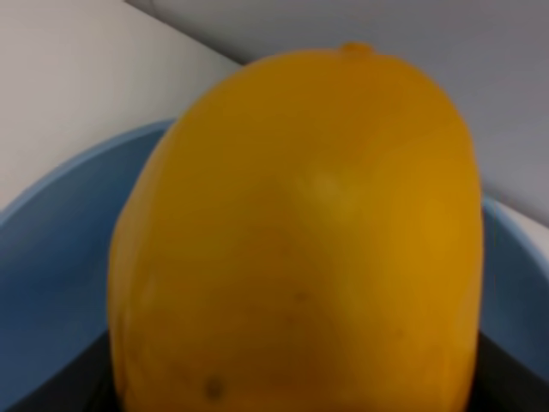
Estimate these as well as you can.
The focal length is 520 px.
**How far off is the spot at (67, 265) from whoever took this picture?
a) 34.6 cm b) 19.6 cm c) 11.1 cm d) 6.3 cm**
b)

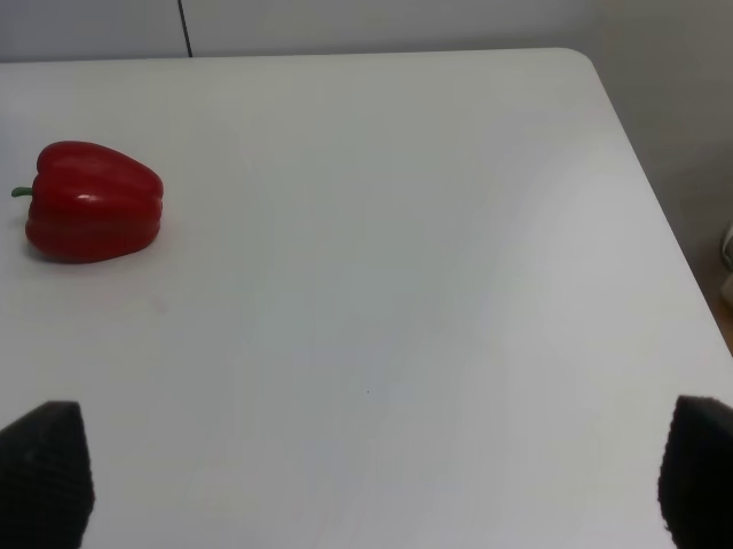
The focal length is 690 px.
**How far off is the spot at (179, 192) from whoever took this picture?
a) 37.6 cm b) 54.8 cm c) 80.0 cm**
b)

